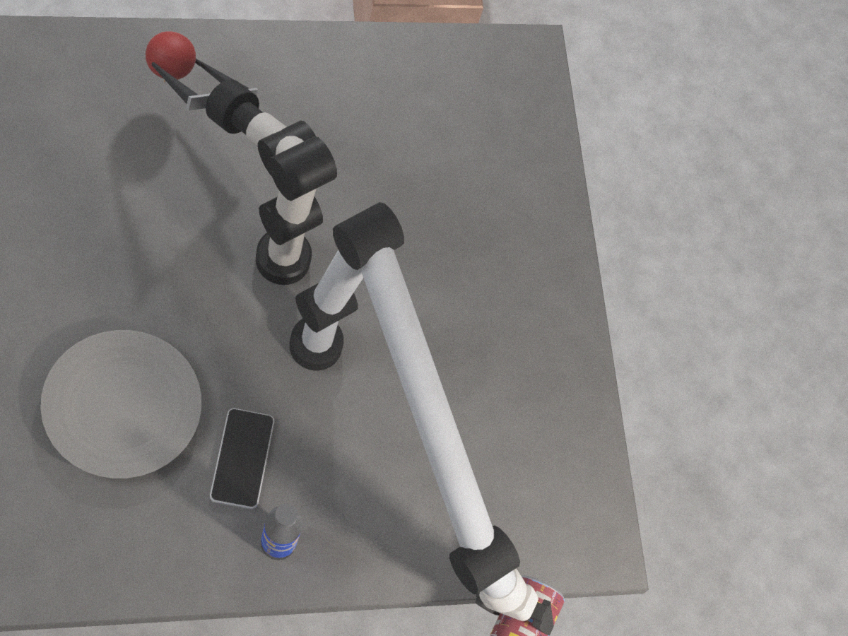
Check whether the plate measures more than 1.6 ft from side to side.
No.
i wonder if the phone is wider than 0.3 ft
No.
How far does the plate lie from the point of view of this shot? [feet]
7
